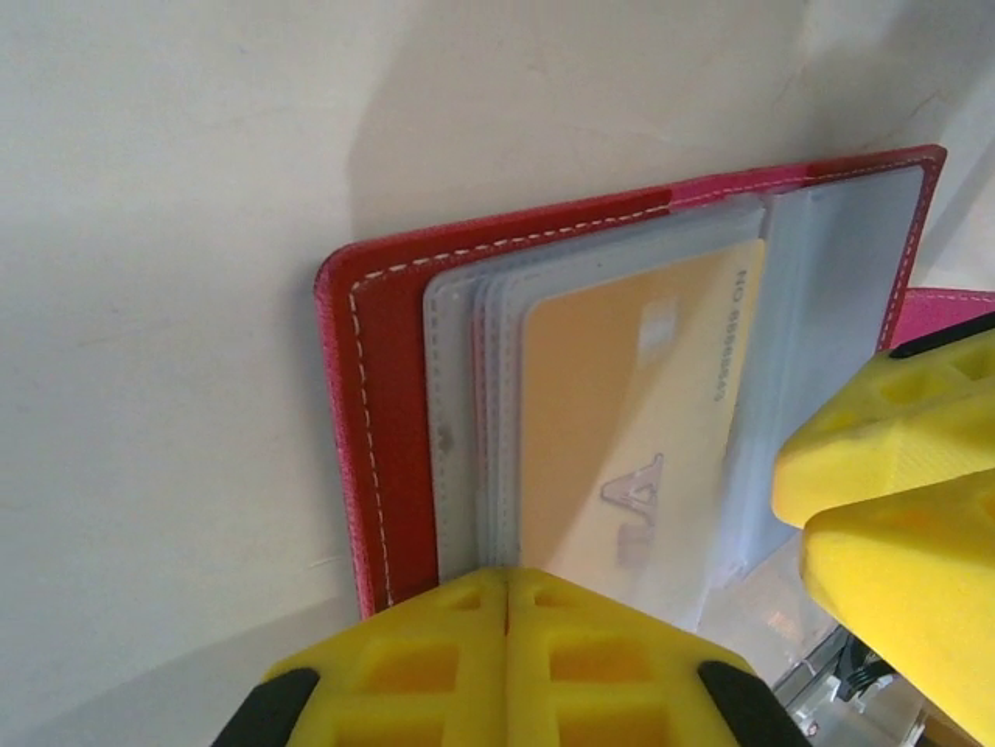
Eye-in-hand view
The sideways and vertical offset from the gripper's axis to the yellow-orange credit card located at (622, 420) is 0.02 m right and 0.02 m up.
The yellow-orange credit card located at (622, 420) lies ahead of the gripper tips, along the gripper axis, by 0.02 m.
